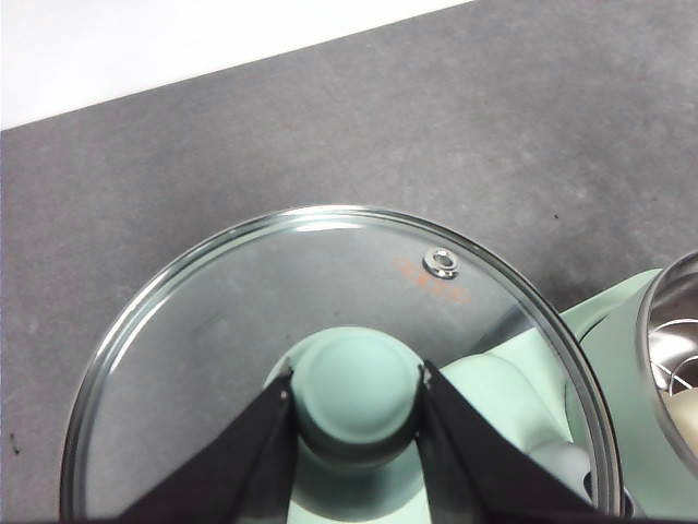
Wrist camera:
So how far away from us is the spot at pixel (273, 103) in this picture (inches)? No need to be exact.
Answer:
19 inches
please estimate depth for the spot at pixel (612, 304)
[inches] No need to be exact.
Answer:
15 inches
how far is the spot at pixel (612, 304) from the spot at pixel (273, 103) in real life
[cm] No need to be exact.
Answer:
35 centimetres
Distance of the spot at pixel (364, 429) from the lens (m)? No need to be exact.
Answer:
0.10 metres
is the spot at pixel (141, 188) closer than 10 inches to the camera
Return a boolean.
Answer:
False
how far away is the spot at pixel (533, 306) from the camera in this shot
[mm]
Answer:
166 millimetres
